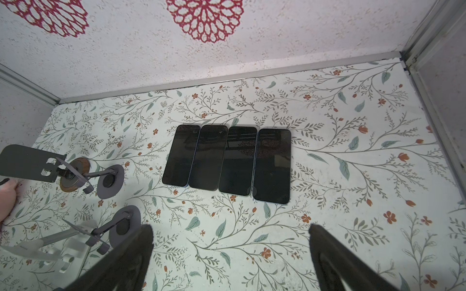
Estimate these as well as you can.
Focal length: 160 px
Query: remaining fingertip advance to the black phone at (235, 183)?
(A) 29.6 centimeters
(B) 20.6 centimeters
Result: (B) 20.6 centimeters
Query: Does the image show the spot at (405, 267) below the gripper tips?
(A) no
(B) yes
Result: (B) yes
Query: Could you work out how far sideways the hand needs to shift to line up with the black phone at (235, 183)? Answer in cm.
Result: right 1.2 centimeters
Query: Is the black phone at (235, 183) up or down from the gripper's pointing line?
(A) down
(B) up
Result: (A) down
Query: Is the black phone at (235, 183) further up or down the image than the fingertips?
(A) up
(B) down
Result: (A) up
